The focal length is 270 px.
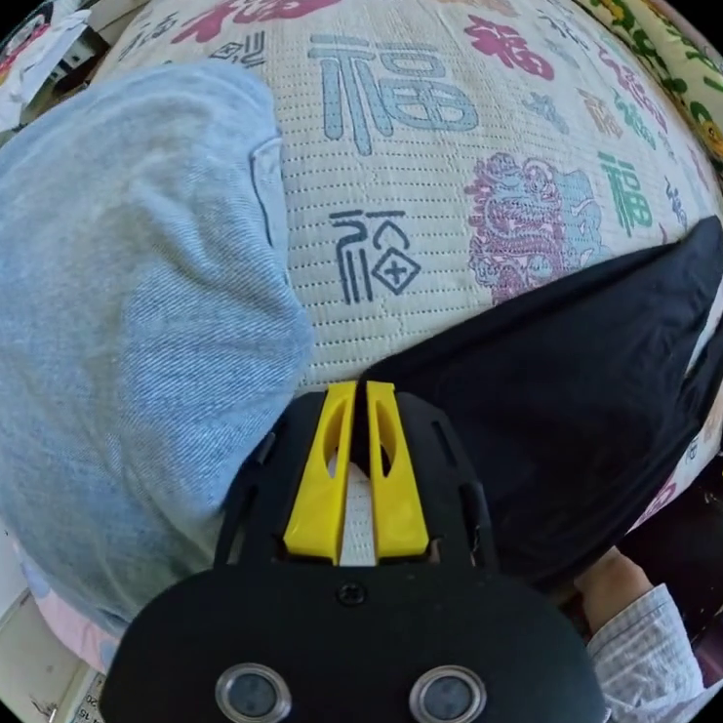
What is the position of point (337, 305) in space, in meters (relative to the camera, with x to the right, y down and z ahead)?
(-0.015, -0.034, 0.167)

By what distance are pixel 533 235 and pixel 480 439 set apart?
0.158 meters

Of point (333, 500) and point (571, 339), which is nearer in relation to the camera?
point (333, 500)

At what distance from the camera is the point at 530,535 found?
19.2 centimetres

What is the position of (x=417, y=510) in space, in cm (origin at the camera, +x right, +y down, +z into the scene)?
(1.5, 4.0, 6.6)

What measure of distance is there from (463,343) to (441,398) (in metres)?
0.038

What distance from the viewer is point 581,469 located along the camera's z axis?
19.0cm

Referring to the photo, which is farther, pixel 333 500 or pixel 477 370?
pixel 477 370

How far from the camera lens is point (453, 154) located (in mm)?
163

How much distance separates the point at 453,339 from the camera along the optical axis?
16.9 centimetres

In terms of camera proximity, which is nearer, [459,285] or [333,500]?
[333,500]

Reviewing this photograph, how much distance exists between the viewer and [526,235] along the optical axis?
6.78 inches

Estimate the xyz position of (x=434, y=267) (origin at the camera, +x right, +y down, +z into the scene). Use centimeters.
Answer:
(4.7, -6.1, 17.0)

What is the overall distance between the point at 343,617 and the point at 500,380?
17.5 cm

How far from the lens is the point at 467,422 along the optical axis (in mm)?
177

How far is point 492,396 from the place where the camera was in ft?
0.581

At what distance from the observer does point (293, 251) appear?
160 mm

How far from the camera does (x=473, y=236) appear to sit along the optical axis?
16.9cm

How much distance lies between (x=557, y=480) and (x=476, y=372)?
13.6 cm

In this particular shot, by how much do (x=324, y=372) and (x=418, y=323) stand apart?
6.7cm

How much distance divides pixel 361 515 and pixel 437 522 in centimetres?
13.9
